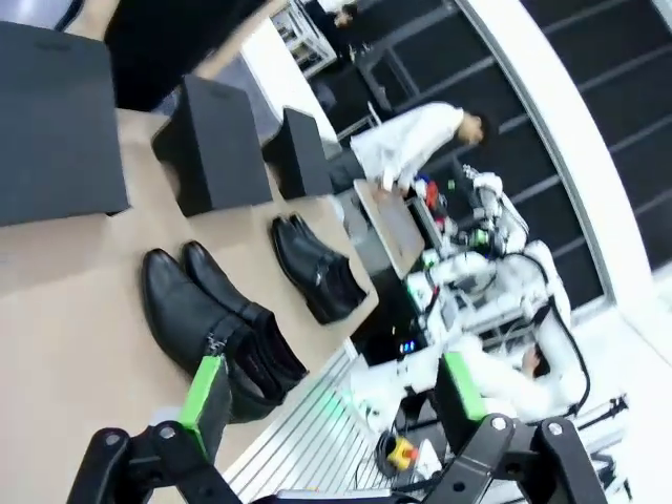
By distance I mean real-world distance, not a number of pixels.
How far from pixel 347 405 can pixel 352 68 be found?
4811 millimetres

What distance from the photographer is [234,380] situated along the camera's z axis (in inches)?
17.72

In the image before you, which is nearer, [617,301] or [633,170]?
[633,170]

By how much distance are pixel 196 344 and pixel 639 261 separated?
4.974 m

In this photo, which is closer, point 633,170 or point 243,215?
point 243,215

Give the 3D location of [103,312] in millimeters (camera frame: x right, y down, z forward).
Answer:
(-283, 67, 402)

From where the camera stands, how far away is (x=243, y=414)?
471 mm

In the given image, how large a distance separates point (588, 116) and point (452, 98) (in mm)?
1759

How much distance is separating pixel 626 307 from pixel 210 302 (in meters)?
5.019

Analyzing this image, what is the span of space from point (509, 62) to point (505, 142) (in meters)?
1.014

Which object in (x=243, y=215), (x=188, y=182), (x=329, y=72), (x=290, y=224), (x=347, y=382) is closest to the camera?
(x=188, y=182)

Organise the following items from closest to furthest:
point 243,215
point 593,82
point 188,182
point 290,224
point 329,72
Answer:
point 188,182 < point 243,215 < point 290,224 < point 593,82 < point 329,72

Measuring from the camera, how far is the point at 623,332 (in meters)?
3.339

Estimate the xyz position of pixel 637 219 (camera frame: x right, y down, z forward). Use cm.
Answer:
(363.8, -45.5, 353.8)

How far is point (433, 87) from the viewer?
4473mm

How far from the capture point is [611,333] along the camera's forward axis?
3.498 meters

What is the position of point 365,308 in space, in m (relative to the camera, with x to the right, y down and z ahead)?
(0.090, 0.150, 1.123)

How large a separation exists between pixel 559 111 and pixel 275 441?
455.3cm

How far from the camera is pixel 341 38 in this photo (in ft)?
15.446

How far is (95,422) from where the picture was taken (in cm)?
32.7

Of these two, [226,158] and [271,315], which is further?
[226,158]

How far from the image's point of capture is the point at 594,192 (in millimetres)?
3705

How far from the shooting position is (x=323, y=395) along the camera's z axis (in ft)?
3.234
